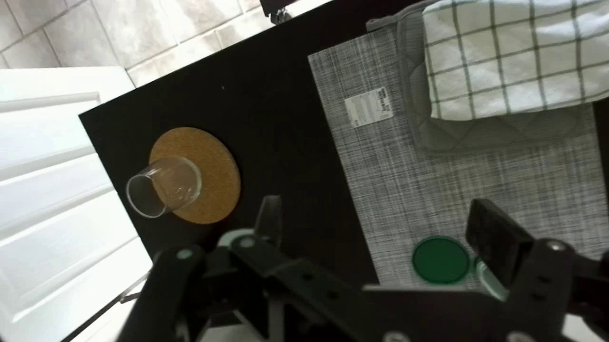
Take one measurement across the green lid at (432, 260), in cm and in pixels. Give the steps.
Real size ≈ 8.6 cm
Opposite edges: (412, 260), (469, 260)
Size in the image = 469 - 412 = 57 px
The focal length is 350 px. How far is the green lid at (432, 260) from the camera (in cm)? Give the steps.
Depth = focal length * real size / size in the image = 350 * 8.6 / 57 = 52.8 cm
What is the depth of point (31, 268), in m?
0.99
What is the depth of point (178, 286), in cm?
9.2
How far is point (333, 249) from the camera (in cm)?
60.7
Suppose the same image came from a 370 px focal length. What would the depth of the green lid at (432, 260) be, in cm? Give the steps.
Depth = focal length * real size / size in the image = 370 * 8.6 / 57 = 55.8 cm
